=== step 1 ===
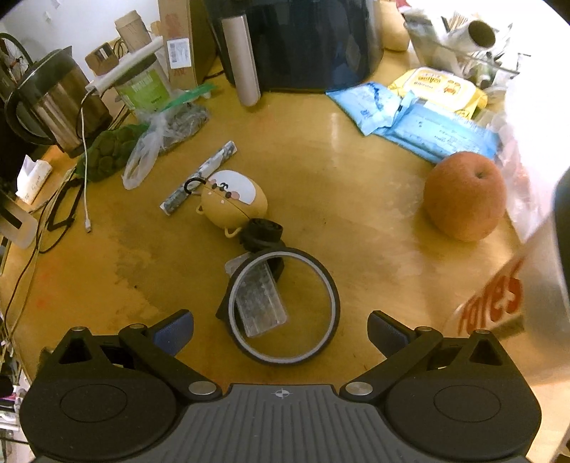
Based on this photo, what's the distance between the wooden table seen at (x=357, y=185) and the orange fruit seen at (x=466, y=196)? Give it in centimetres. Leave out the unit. 11.8
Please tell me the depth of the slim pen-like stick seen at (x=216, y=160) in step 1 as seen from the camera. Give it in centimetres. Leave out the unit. 30.5
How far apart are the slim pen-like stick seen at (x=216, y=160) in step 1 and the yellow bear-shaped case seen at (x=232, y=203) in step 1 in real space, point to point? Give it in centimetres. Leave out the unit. 10.7
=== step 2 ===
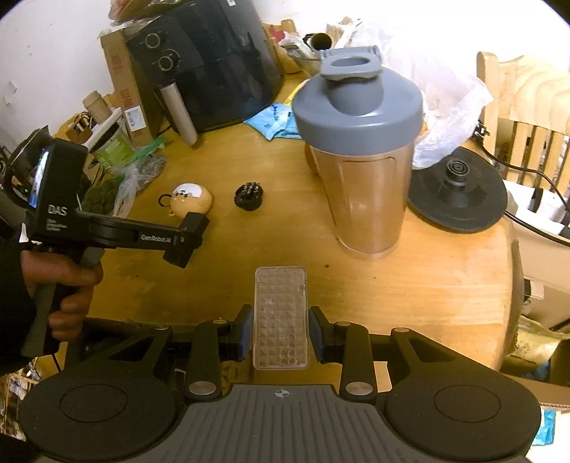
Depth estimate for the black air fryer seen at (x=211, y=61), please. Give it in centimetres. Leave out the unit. 38.6
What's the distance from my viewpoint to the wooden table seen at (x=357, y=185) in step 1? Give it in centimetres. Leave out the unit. 26.3
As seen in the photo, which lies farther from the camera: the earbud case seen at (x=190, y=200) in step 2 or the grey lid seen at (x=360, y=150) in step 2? earbud case
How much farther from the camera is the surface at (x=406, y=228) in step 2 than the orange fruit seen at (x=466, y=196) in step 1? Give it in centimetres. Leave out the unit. 11.5
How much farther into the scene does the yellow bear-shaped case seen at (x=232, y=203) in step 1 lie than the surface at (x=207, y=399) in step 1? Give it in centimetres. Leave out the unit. 17.7
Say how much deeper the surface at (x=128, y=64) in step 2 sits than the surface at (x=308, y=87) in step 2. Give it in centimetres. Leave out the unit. 24.6
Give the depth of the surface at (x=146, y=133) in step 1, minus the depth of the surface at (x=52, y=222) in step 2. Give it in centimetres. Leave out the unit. 20.3
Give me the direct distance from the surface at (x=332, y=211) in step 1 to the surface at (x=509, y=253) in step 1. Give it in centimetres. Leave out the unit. 18.9
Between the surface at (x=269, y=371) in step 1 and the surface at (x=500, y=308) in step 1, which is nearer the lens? surface at (x=500, y=308) in step 1
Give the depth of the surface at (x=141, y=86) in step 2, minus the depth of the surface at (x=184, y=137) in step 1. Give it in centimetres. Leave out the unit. 11.8
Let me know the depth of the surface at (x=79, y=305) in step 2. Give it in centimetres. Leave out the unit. 19.2
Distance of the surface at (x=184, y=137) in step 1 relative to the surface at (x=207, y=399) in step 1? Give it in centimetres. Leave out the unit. 38.9
